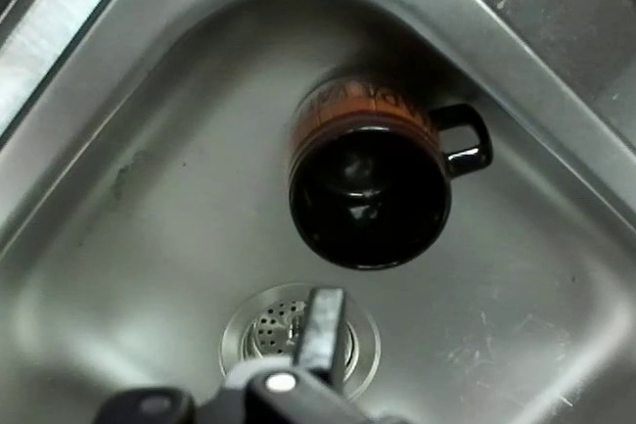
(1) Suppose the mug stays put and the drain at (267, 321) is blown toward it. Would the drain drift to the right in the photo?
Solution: yes
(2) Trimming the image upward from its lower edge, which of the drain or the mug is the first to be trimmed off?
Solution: the drain
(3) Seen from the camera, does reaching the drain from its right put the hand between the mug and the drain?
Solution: yes
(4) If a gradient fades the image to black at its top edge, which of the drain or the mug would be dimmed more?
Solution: the mug
